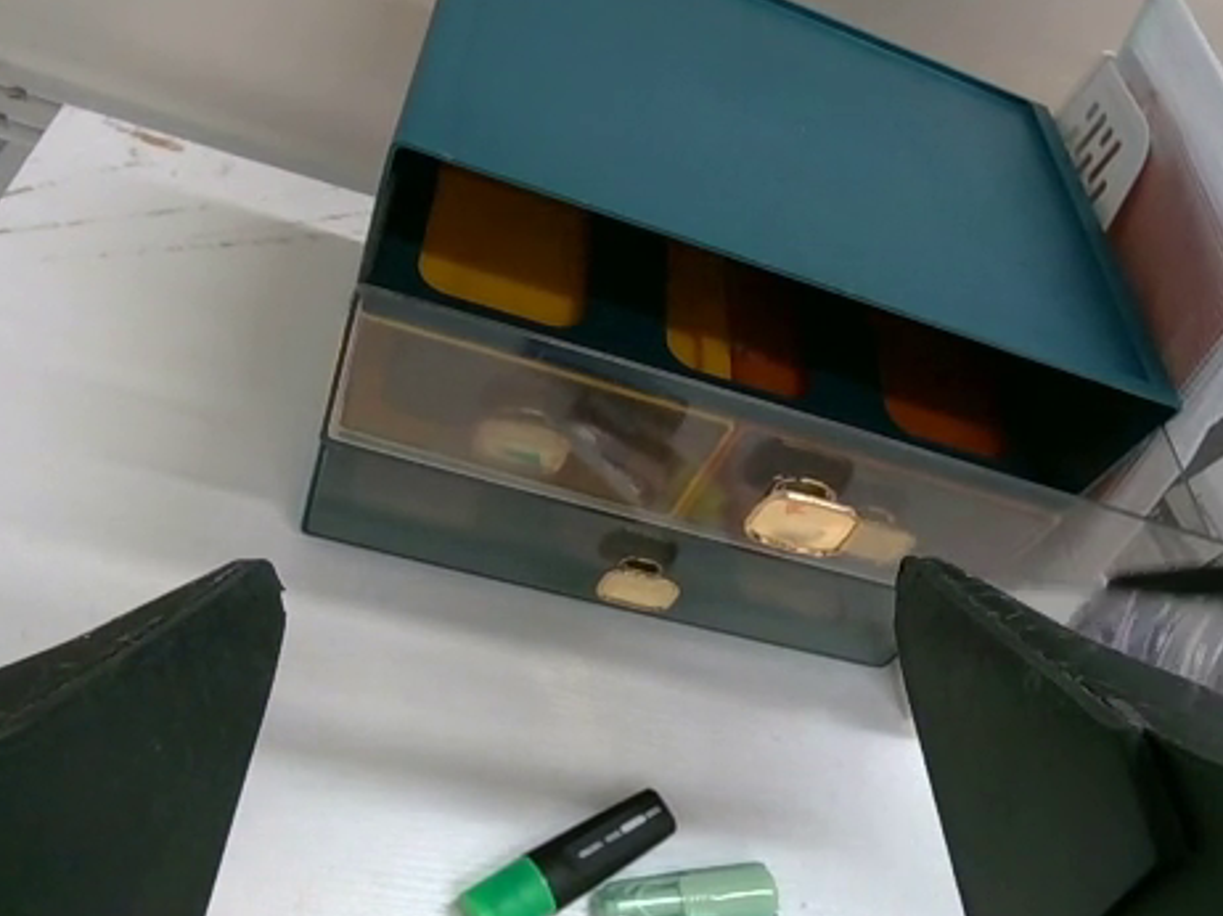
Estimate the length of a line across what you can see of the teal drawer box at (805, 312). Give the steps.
Real size ≈ 31.1 cm
Edges: (731, 627), (871, 37)
Apparent size = √((871 - 731)² + (627 - 37)²) = 606 px
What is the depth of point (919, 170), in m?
0.463
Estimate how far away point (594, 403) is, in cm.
42.1
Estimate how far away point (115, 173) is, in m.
0.605
